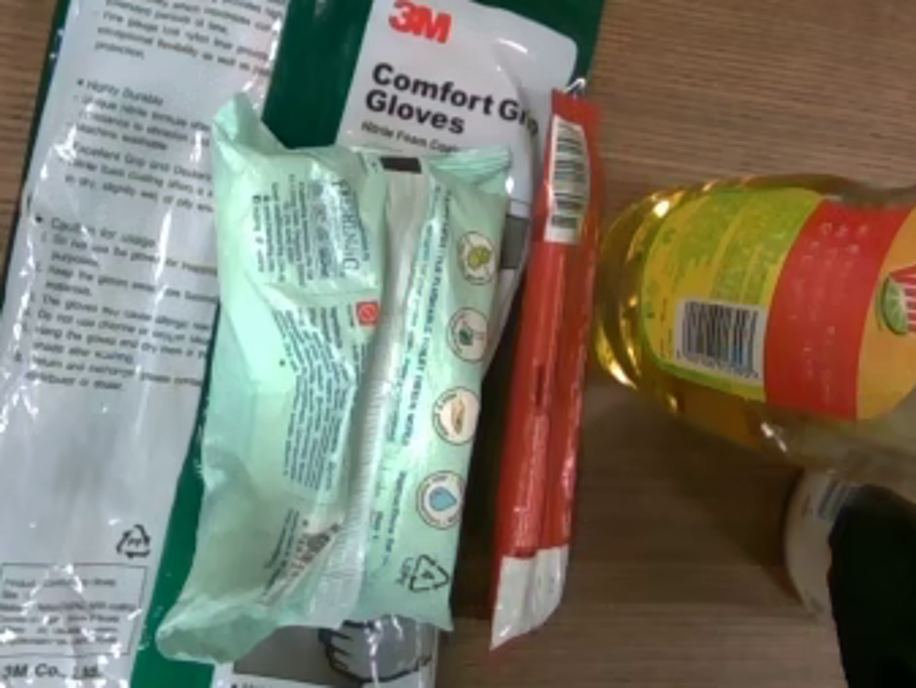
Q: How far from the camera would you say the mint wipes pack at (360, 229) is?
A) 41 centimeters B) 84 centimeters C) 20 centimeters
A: C) 20 centimeters
